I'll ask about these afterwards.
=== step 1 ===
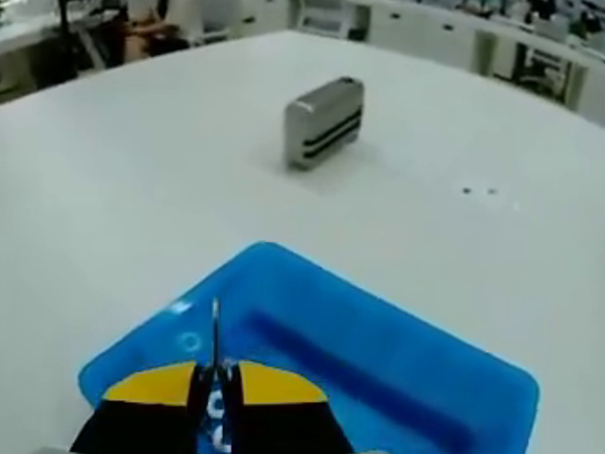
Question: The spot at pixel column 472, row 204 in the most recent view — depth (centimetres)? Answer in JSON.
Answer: {"value_cm": 34.7}

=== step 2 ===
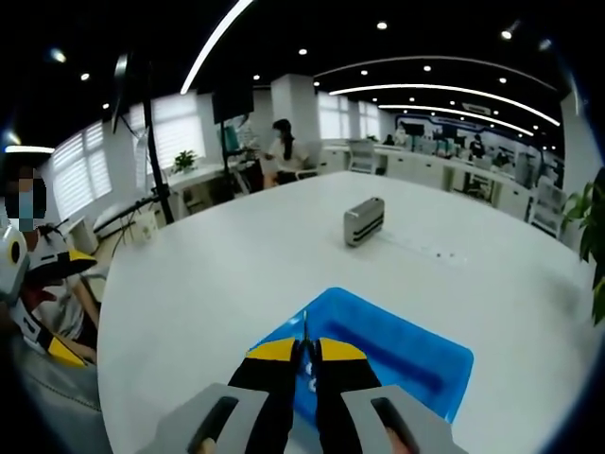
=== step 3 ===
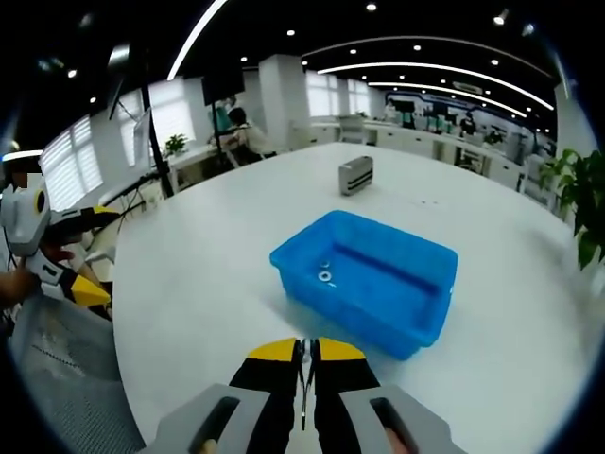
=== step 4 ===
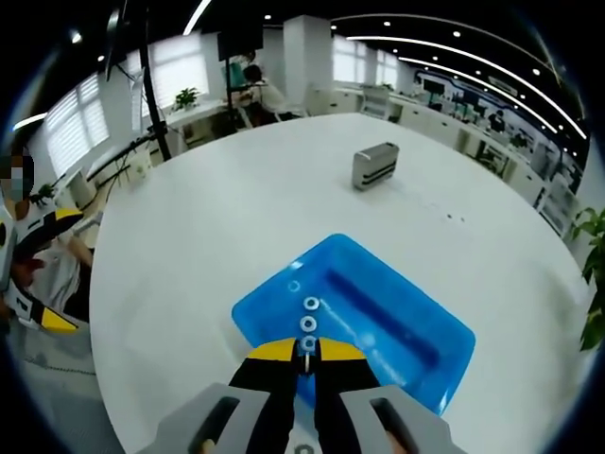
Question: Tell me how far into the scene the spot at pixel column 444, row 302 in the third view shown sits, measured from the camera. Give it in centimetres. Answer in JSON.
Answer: {"value_cm": 12.8}

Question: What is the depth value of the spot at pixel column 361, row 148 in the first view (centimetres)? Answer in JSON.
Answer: {"value_cm": 41.8}

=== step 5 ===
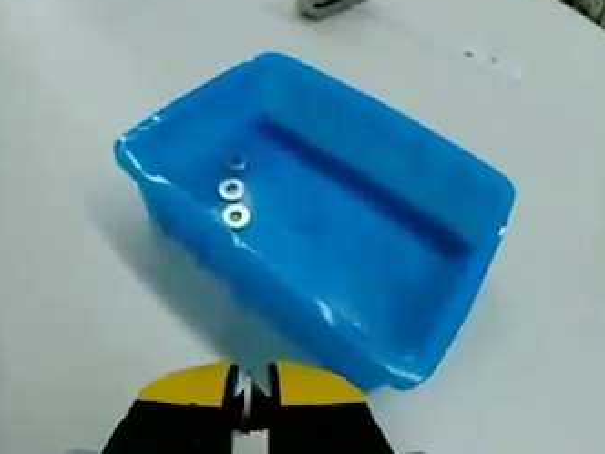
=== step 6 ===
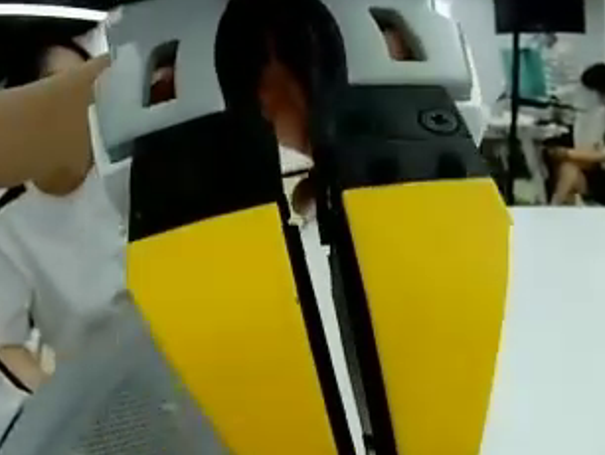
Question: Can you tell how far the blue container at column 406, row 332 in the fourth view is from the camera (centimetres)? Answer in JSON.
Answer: {"value_cm": 16.1}

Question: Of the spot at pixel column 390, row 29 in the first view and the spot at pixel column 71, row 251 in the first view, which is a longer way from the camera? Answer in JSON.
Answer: {"value": "spot at pixel column 390, row 29 in the first view"}

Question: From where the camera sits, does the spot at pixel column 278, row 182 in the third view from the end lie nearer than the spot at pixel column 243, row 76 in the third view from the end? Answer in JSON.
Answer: {"value": true}

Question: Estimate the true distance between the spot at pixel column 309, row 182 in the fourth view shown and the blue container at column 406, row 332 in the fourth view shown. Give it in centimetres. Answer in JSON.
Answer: {"value_cm": 28.3}

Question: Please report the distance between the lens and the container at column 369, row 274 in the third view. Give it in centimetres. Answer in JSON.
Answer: {"value_cm": 23.1}

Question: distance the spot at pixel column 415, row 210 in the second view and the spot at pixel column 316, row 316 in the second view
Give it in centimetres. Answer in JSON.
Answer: {"value_cm": 47.9}

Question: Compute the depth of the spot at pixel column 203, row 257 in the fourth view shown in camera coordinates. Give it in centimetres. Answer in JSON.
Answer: {"value_cm": 23.3}

